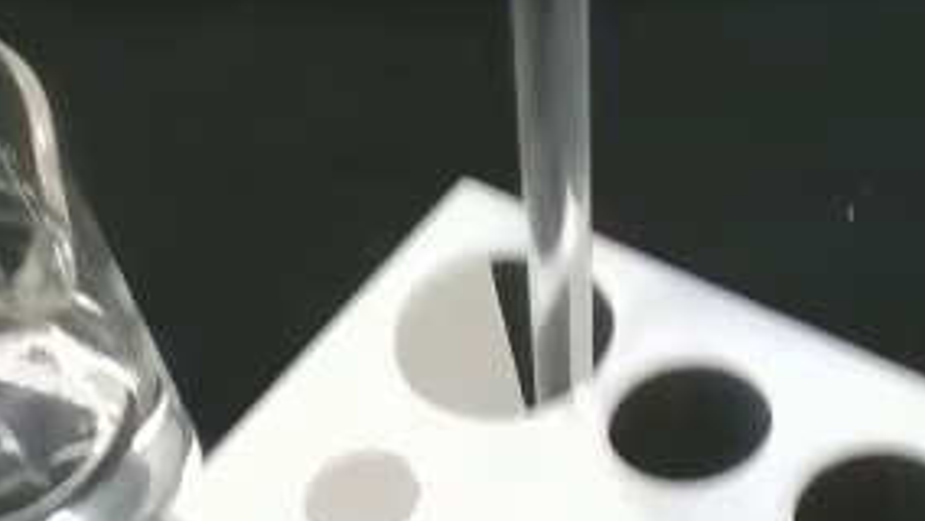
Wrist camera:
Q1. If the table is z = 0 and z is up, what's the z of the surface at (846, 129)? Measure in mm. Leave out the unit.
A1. 0

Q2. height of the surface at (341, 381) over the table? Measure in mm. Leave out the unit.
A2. 89

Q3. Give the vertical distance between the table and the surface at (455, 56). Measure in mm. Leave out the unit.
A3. 0

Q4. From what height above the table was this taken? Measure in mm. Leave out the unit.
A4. 301

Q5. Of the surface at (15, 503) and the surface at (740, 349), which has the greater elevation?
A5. surface at (740, 349)

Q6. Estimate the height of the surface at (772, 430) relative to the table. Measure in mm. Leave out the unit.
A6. 89

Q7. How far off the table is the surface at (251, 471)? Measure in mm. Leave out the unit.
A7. 89

